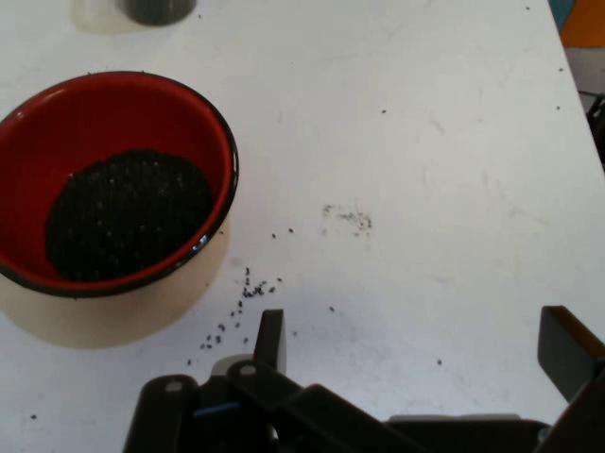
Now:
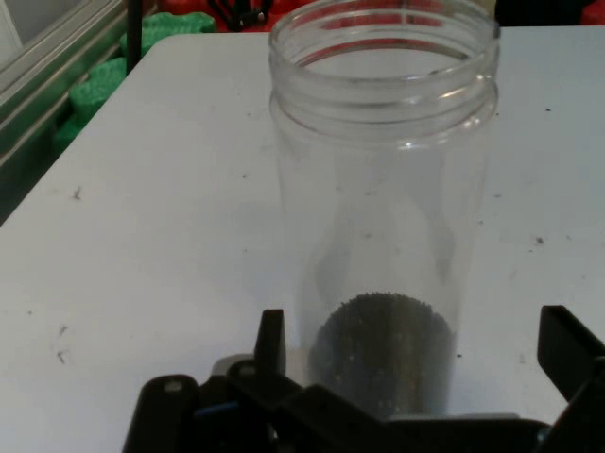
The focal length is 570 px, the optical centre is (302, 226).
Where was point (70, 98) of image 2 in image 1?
out of view
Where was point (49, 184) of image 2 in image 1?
out of view
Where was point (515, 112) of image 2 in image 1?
out of view
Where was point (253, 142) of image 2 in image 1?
out of view
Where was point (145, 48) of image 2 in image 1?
out of view
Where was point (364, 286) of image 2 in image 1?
out of view
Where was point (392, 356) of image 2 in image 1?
out of view
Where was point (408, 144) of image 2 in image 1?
out of view
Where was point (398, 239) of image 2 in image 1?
out of view
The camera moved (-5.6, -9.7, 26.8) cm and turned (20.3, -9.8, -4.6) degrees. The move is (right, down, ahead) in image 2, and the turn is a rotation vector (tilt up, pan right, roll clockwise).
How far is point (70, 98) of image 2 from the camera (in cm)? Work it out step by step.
In image 1: out of view, so can't triangulate
Estimated depth ≈ 67.8 cm
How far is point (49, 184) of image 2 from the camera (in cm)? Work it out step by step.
In image 1: out of view, so can't triangulate
Estimated depth ≈ 43.6 cm
